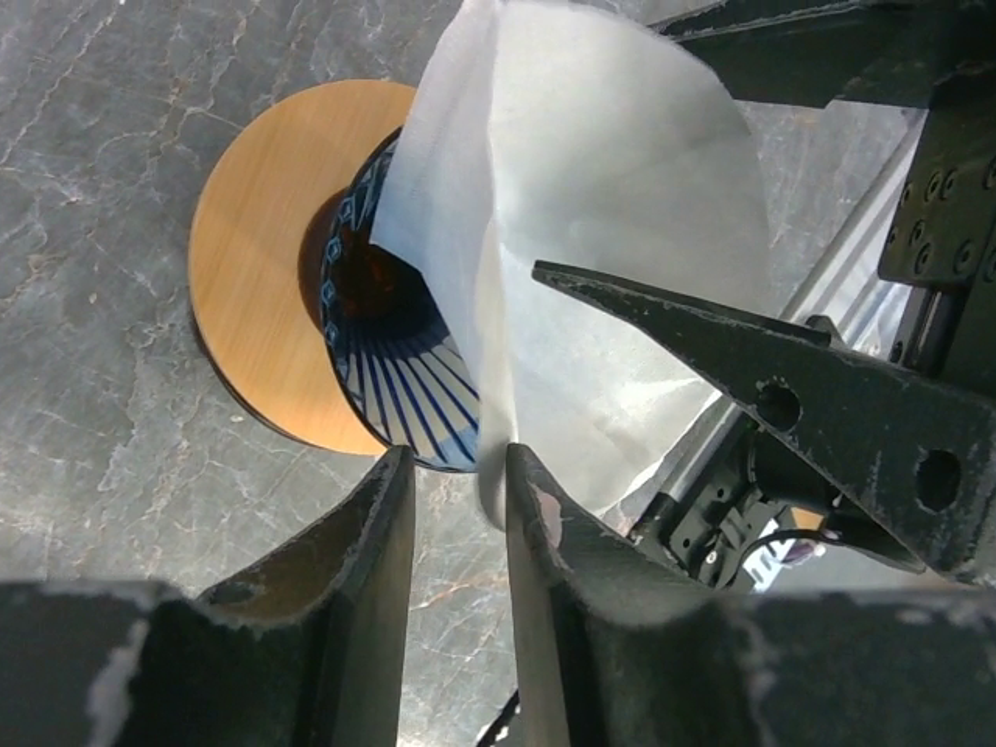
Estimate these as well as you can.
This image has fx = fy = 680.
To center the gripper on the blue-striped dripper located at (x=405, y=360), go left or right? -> Left.
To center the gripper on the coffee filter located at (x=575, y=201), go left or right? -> Right.
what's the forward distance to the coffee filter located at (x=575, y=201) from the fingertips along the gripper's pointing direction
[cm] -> The coffee filter located at (x=575, y=201): 3.9 cm.
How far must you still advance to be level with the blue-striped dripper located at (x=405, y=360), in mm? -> 54 mm or so.
